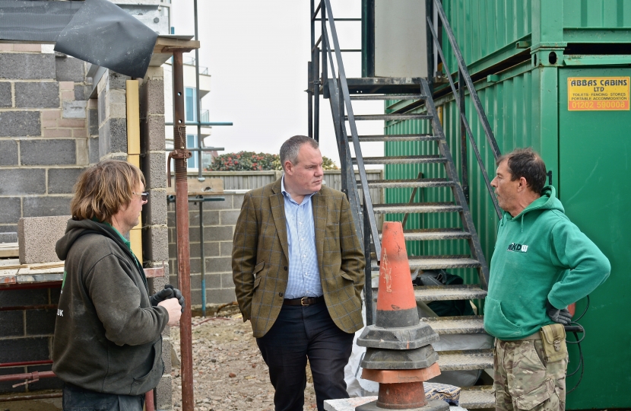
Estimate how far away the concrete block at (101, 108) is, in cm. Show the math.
Endpoints: (101, 91), (102, 123)
Actual span ≈ 25.8 cm
Span in pixels = √((102 − 101)² + (123 − 91)²) = 32 px
Focal length ≈ 670 px
Distance = focal length × actual span / span in pixels = 670 × 25.8 / 32 = 540.2 cm
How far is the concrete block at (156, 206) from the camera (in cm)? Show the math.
Endpoints: (155, 187), (155, 224)
Actual span ≈ 27.2 cm
Span in pixels = 224 − 187 = 37 px
Distance = focal length × actual span / span in pixels = 670 × 27.2 / 37 = 492.5 cm
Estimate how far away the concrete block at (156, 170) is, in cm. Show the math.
Endpoints: (154, 150), (154, 188)
Actual span ≈ 27.6 cm
Span in pixels = 188 − 150 = 38 px
Distance = focal length × actual span / span in pixels = 670 × 27.6 / 38 = 486.6 cm
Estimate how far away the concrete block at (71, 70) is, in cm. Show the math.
Endpoints: (55, 69), (84, 69)
Actual span ≈ 26.6 cm
Span in pixels = 84 − 55 = 29 px
Distance = focal length × actual span / span in pixels = 670 × 26.6 / 29 = 614.6 cm
